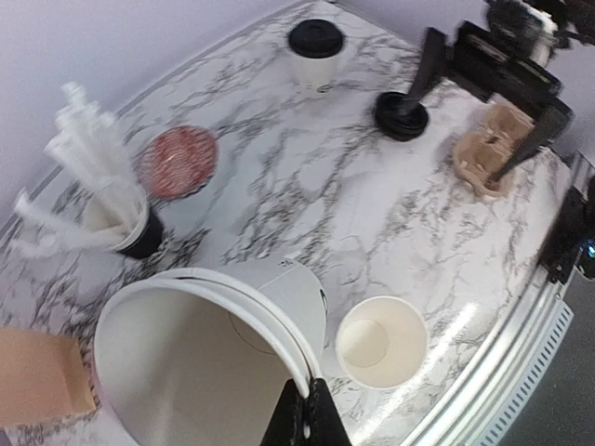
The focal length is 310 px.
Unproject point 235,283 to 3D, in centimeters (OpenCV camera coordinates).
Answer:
(-2.1, 1.7, 9.3)

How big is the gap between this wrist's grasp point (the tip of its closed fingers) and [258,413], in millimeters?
52

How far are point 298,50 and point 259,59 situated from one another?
18.2 centimetres

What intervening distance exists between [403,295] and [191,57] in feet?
1.963

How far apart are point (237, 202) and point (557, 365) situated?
551mm

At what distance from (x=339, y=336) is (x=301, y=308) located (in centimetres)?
16.2

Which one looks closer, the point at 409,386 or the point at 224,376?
the point at 224,376

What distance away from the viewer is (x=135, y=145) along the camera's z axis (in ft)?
1.574

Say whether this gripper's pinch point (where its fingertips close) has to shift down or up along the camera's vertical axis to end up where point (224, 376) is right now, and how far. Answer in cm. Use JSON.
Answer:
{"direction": "down", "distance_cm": 2.3}

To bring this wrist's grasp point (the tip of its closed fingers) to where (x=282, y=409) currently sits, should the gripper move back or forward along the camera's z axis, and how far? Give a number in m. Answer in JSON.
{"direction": "back", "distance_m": 0.020}

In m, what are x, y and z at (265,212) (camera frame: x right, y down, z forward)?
(-0.052, -0.023, 0.430)

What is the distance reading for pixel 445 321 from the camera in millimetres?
373

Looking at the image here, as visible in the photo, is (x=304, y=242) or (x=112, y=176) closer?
(x=112, y=176)

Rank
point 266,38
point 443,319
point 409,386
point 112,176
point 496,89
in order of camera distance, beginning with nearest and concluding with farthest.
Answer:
point 496,89 < point 112,176 < point 409,386 < point 443,319 < point 266,38

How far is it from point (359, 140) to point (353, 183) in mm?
79

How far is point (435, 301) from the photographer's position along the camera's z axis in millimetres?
383

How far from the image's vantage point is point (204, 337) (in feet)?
0.498

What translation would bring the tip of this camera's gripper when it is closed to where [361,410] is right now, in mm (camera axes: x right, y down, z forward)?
(70, 168, 244)

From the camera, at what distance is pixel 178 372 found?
0.438ft

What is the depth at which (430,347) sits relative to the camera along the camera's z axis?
0.363 m

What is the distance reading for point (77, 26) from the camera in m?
0.340

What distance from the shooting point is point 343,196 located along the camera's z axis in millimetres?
437

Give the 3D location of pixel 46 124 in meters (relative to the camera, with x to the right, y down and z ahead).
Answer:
(-0.463, -0.188, 0.414)

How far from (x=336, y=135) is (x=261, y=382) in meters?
0.405

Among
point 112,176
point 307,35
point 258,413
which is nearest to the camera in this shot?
point 258,413

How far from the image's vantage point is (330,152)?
18.26 inches

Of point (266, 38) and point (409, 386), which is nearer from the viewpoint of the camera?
point (409, 386)
